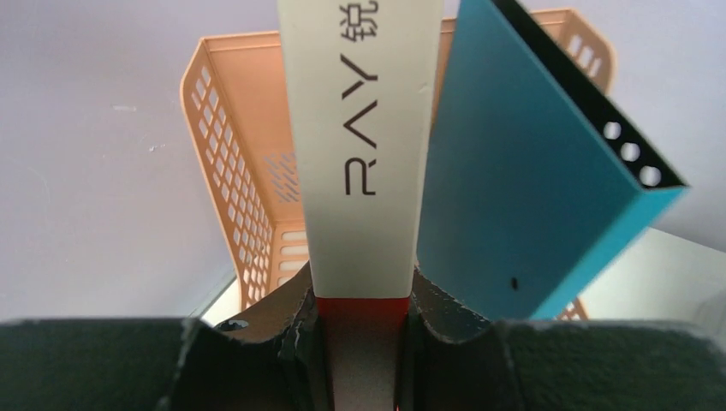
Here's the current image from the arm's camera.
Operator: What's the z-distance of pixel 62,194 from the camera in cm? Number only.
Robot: 30.7
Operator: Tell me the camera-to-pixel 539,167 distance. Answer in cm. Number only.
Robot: 19.8
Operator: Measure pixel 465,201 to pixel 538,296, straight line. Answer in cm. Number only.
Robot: 11.6
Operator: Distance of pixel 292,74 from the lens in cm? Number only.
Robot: 5.8
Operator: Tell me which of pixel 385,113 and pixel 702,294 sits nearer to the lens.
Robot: pixel 385,113
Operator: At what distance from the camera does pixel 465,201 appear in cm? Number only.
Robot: 30.6
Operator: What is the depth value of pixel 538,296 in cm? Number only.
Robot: 20.5
